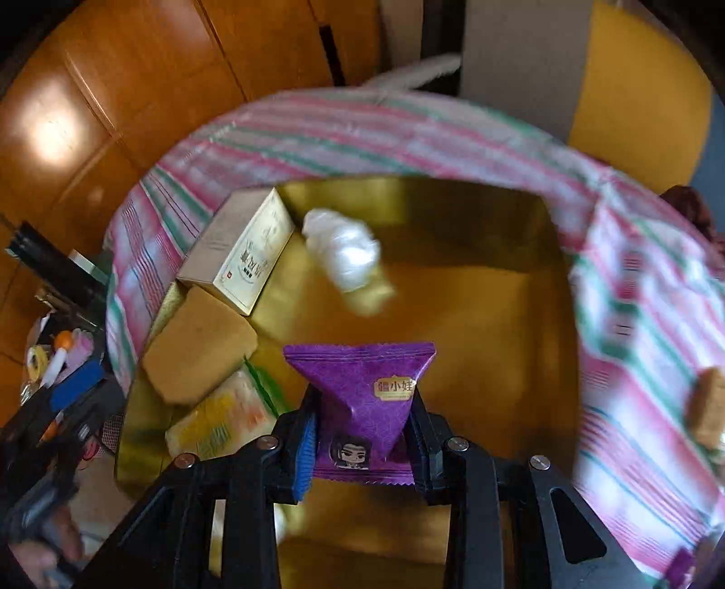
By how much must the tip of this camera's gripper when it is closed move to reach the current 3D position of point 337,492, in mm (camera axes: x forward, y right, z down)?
(19, -16, 73)

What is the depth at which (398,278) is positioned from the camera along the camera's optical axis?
0.20 m

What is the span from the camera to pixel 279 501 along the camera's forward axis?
6.6 centimetres

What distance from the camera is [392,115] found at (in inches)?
12.76

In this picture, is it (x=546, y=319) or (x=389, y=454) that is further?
(x=546, y=319)

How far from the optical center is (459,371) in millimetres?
167

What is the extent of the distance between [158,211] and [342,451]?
1.593ft

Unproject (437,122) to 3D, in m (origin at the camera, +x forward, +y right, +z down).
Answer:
(0.298, 0.104, -0.262)

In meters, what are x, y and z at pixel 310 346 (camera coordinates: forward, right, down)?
(0.108, -0.020, 0.012)

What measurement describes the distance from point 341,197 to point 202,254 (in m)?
0.12

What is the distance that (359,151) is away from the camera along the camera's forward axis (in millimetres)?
296

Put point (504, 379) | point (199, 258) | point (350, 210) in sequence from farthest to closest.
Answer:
1. point (350, 210)
2. point (199, 258)
3. point (504, 379)

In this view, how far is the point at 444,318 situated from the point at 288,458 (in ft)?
0.47

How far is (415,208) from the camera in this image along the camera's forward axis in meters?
0.21

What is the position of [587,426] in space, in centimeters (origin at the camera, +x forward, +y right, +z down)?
(13.2, 15.5, 7.4)

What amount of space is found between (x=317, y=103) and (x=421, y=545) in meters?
0.62

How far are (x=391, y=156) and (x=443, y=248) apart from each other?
0.490 feet

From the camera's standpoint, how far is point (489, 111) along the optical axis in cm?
28.5

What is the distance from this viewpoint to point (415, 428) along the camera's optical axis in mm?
88

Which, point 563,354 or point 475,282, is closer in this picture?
point 563,354

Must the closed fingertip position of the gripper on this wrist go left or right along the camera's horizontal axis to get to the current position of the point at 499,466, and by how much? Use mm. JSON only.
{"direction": "right", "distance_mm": 42}

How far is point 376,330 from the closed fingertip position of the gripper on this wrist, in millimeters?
68

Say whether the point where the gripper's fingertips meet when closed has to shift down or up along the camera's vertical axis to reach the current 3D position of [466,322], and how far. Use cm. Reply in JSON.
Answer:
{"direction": "up", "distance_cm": 3.3}

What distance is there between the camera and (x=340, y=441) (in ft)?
0.30

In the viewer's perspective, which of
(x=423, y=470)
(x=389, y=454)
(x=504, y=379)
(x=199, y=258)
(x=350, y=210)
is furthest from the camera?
(x=350, y=210)

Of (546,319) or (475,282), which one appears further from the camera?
(475,282)
